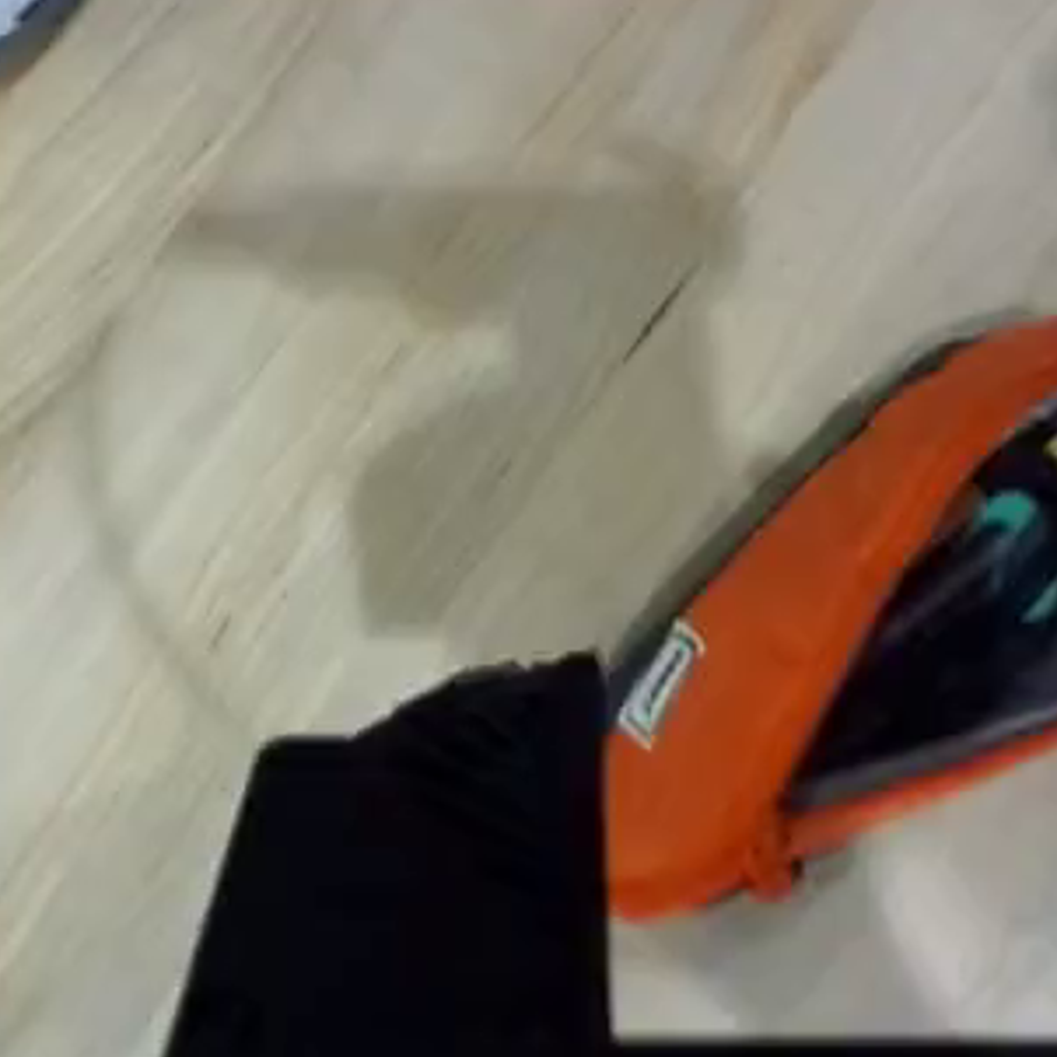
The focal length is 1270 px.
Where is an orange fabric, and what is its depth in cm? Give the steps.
Position in the image: (782, 614)
Endpoints: (628, 915), (998, 333)
Size in the image = √((998 − 628)² + (915 − 333)²) = 690 px
True size ≈ 19.8 cm
Depth = focal length × true size / size in the image = 1270 × 19.8 / 690 = 36.4 cm
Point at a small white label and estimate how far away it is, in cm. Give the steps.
Position in the image: (666, 673)
Endpoints: (632, 735), (691, 628)
Size in the image = √((691 − 632)² + (735 − 628)²) = 122 px
True size ≈ 3.7 cm
Depth = focal length × true size / size in the image = 1270 × 3.7 / 122 = 38.5 cm
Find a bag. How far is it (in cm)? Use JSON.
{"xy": [985, 579], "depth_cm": 39.6}
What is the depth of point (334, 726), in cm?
42.1
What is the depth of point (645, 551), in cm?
42.3
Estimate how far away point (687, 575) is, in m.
0.425
